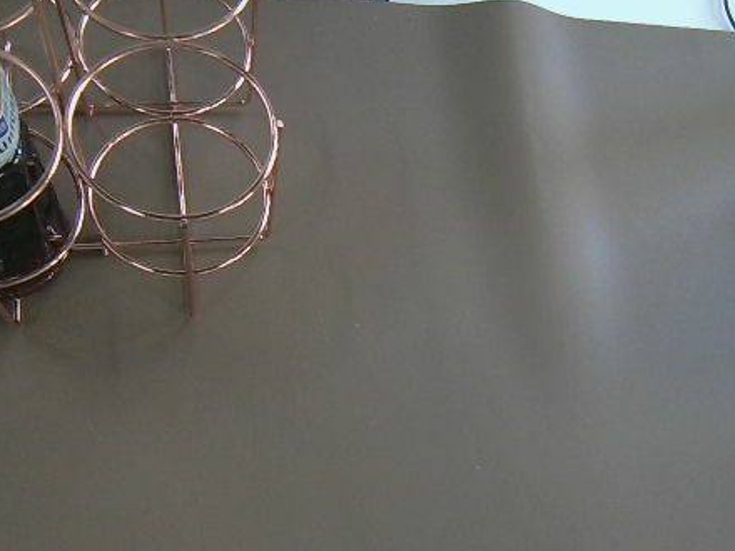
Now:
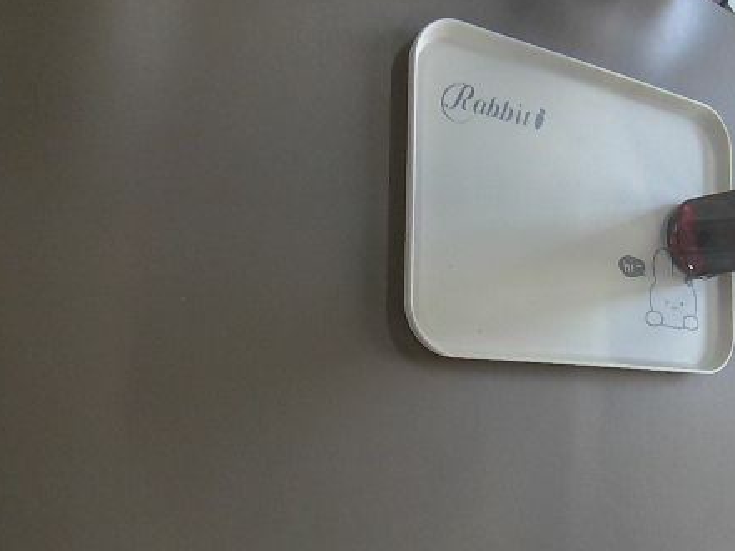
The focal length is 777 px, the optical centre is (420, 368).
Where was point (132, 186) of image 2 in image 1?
[619, 378]
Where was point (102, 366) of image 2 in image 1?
[638, 534]
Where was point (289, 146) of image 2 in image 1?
[719, 310]
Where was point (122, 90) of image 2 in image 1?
[592, 304]
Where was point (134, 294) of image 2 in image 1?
[644, 468]
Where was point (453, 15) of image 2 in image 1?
out of view
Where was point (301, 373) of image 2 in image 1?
out of view
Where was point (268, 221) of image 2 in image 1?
[722, 379]
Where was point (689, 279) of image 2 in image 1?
out of view
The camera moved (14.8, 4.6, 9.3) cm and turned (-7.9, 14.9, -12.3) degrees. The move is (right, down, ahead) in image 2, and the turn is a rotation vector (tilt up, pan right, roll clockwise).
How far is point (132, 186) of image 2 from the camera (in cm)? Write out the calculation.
Same point in image 1: (619, 378)
Lens distortion: small
Without the rotation = (619, 378) rotated by (7.9, -14.9, 12.3) degrees = (419, 292)
Disparity in x = 419 - 132 = 287 px
Pixels from centre = 419 - 420 = -1 px
Depth = (focal length * move right - pixels from centre * move ahead) / disparity = (777 * 14.8 - (-1) * 9.3) / 287 = (11499.6 - (-9.3)) / 287 = 11508.9 / 287 = 40.1 cm
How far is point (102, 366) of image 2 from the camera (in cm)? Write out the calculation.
Same point in image 1: (638, 534)
Lens distortion: small
Without the rotation = (638, 534) rotated by (7.9, -14.9, 12.3) degrees = (403, 440)
Disparity in x = 403 - 102 = 301 px
Pixels from centre = 403 - 420 = -17 px
Depth = (focal length * move right - pixels from centre * move ahead) / disparity = (777 * 14.8 - (-17) * 9.3) / 301 = (11499.6 - (-158.1)) / 301 = 11657.7 / 301 = 38.7 cm
